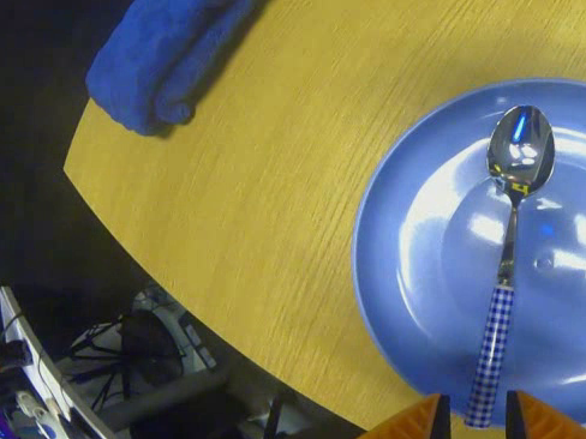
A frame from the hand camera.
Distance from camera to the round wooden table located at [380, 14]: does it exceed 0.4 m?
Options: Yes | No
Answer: No
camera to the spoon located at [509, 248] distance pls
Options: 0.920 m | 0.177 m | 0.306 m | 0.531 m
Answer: 0.177 m
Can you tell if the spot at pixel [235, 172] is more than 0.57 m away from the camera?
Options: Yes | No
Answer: No
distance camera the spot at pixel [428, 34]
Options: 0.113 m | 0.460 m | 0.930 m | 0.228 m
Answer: 0.228 m
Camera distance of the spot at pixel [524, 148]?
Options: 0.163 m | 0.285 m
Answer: 0.163 m
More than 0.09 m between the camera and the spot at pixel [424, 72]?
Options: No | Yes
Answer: Yes
